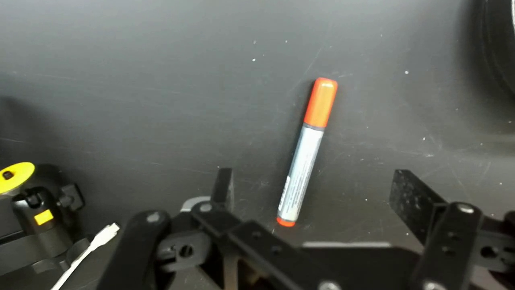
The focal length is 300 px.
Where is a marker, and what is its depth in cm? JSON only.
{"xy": [326, 85], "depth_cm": 22.4}
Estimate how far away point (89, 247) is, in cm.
27.5
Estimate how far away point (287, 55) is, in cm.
23.1
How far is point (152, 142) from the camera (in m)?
0.254
